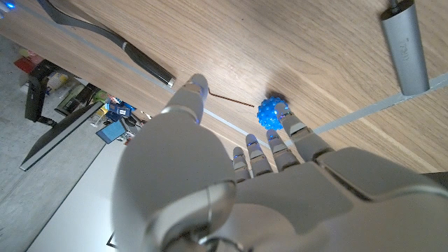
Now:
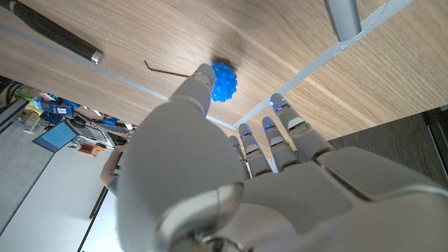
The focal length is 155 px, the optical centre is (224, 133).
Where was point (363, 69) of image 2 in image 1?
[427, 118]
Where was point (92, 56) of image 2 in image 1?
[169, 81]
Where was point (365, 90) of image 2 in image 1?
[428, 137]
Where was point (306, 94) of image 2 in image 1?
[357, 132]
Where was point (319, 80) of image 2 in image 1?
[374, 121]
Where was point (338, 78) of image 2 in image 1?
[396, 122]
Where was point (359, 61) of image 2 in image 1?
[423, 111]
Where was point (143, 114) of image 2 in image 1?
hidden
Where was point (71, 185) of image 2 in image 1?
[114, 174]
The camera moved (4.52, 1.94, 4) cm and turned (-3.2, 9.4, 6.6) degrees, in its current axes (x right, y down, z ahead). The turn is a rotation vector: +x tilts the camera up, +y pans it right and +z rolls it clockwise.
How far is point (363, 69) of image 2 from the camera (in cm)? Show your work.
Same point in image 1: (427, 118)
Lens distortion: small, but non-square pixels can throw off triangulation
Depth ≈ 21.5 cm
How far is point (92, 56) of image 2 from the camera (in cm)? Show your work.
Same point in image 1: (169, 81)
Lens distortion: small, but non-square pixels can throw off triangulation
Depth ≈ 28.9 cm
